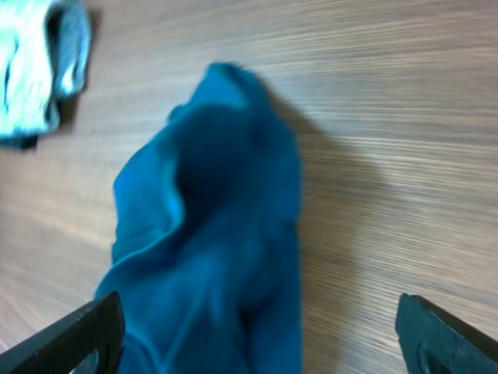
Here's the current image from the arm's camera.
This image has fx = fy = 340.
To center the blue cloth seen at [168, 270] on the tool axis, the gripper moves 64 millimeters left and 67 millimeters down.
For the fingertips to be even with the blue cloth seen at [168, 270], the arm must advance 101 millimeters.
